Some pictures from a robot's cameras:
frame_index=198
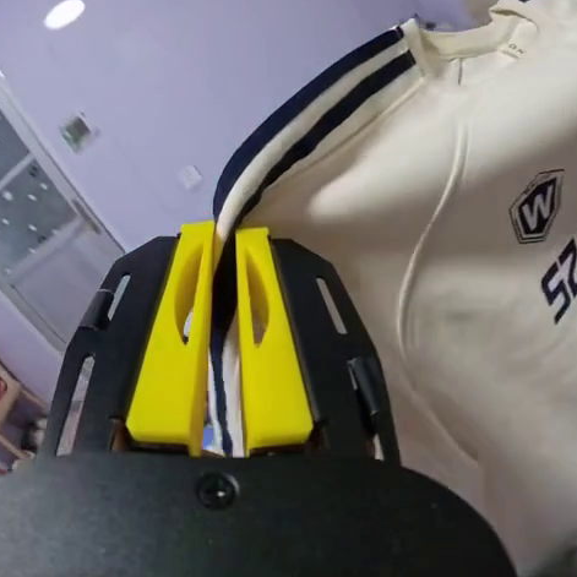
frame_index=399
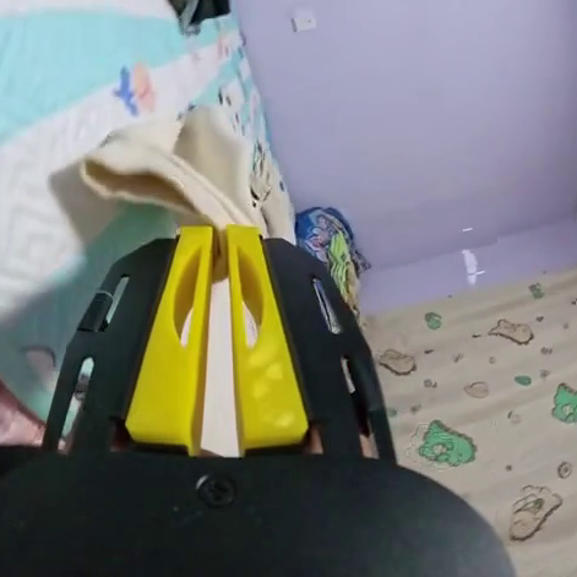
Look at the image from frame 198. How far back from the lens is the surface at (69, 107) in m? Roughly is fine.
Close to 1.6 m.
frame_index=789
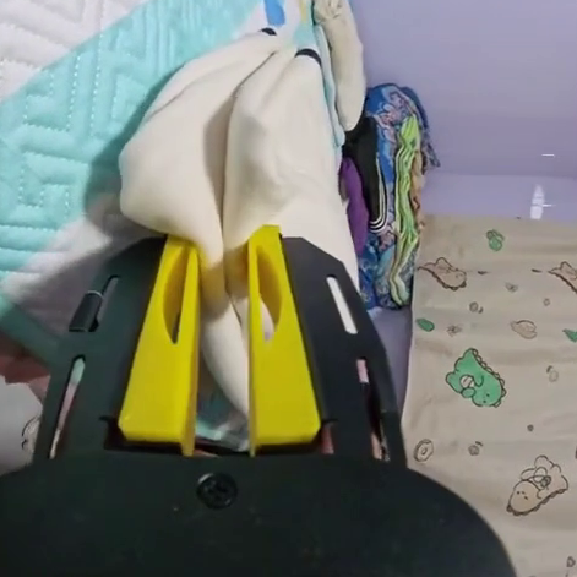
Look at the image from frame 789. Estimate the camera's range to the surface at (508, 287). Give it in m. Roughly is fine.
That's 1.8 m.
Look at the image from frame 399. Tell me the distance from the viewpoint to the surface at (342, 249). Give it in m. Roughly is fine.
The camera is 2.3 m from the surface at (342, 249).
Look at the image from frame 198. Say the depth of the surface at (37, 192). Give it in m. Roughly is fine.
Its depth is about 1.9 m.
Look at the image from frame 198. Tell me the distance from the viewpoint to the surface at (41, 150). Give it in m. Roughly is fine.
I'd say 1.7 m.
